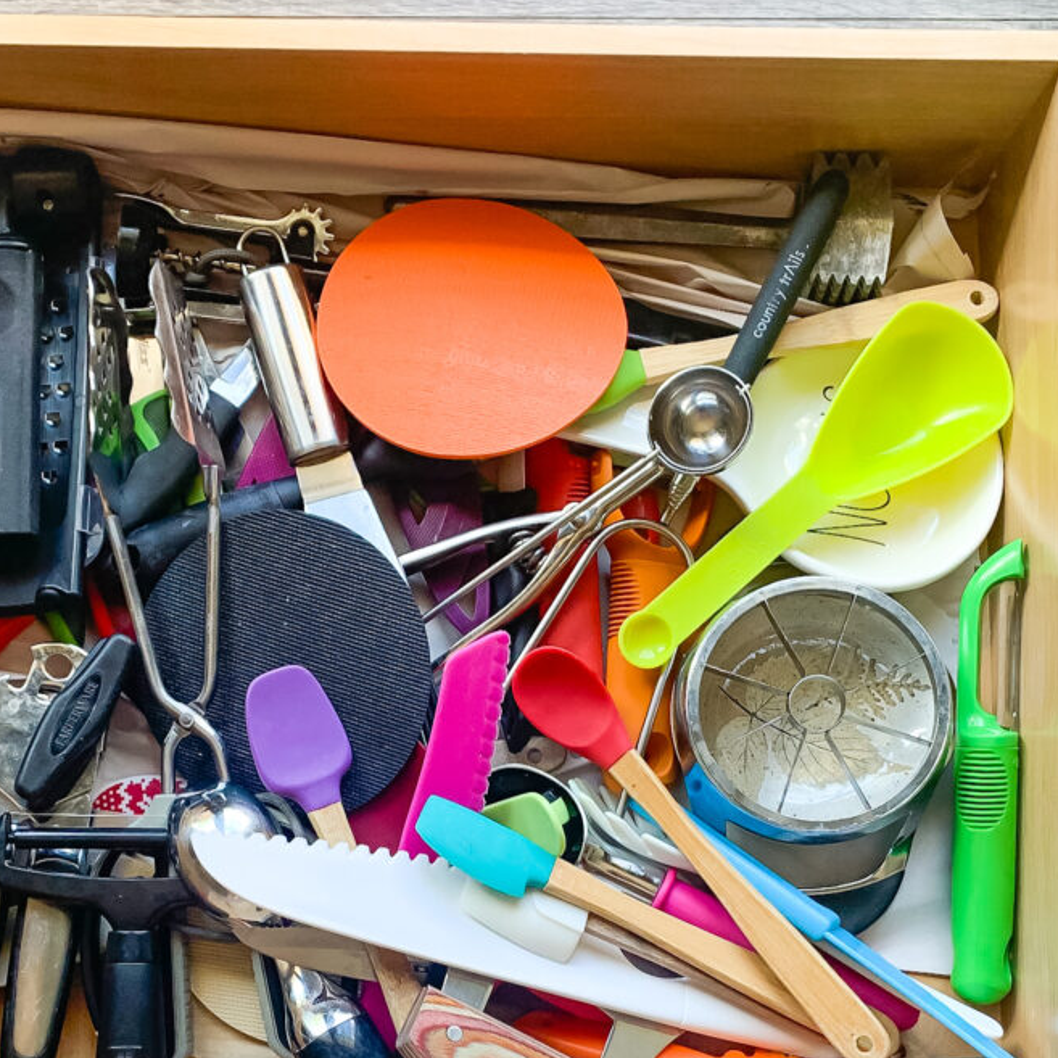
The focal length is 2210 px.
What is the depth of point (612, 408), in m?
0.88
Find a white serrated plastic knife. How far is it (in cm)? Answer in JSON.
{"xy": [467, 946], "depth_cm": 82.7}
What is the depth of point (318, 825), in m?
0.86
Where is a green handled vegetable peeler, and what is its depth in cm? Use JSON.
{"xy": [986, 804], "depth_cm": 85.2}
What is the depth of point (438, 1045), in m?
0.82
